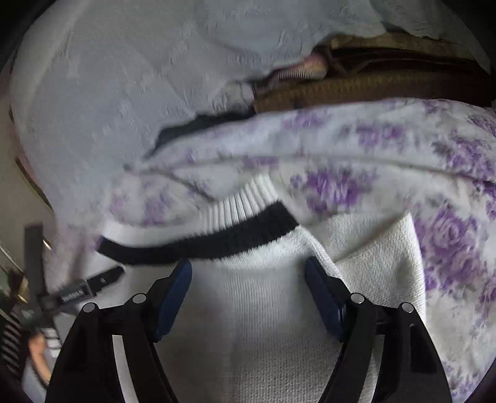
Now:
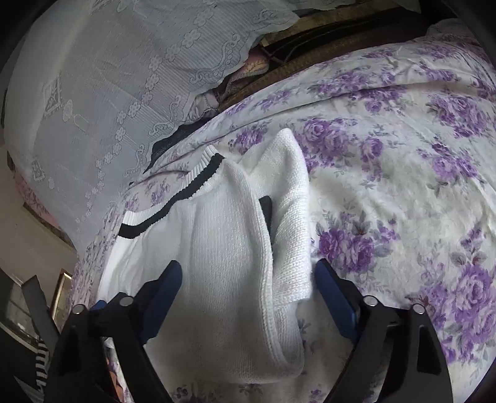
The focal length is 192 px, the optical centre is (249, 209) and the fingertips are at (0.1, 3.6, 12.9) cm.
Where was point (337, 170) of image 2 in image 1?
[454, 304]
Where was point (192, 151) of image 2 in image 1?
[216, 161]
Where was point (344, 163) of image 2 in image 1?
[462, 296]
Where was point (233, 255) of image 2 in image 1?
out of view
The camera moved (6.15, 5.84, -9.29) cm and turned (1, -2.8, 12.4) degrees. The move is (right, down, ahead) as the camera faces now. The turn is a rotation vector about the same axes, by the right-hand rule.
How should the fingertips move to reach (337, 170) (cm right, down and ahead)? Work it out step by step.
In image 1: (454, 304)
Lens distortion: too large to triangulate
Estimated depth ≈ 12.7 cm
Right of the camera ≈ 6.4 cm
Down from the camera ≈ -2.9 cm
Offset = (right, down, depth) − fingertips = (6.4, -2.9, 12.7) − (0.1, 3.6, 12.9) = (6.3, -6.5, -0.2) cm
Is that point where the fingertips would close? no
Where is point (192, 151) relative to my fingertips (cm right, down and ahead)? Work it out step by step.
In image 1: (216, 161)
Lens distortion: too large to triangulate
Estimated depth ≈ 30.4 cm
Right of the camera ≈ -9.5 cm
Down from the camera ≈ -10.0 cm
Offset = (right, down, depth) − fingertips = (-9.5, -10.0, 30.4) − (0.1, 3.6, 12.9) = (-9.6, -13.6, 17.5) cm
Is that point where the fingertips would close? no
